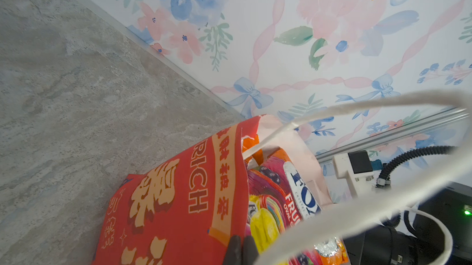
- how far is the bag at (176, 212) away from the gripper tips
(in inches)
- Measured from the fingertips, the bag at (176, 212) is 2.4 inches away.
